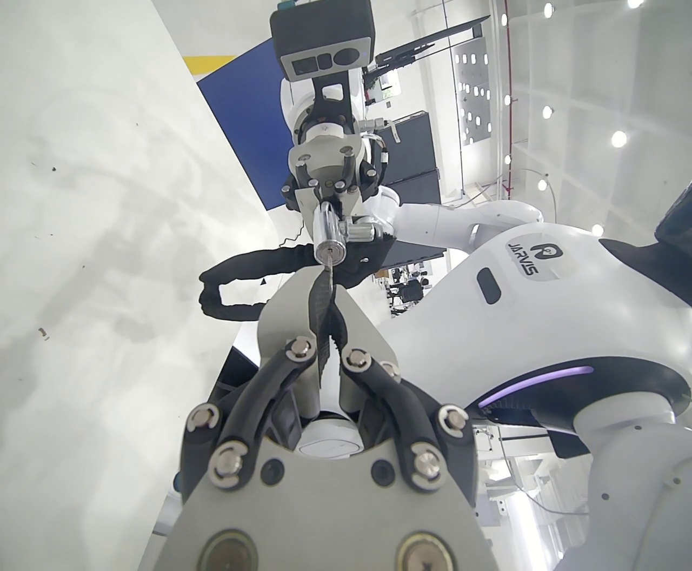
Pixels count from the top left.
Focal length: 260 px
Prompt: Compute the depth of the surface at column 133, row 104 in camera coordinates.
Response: Approx. 35.2 cm.

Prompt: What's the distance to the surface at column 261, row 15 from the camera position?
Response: Approx. 245.3 cm.

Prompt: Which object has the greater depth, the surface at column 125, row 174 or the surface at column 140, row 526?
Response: The surface at column 125, row 174.

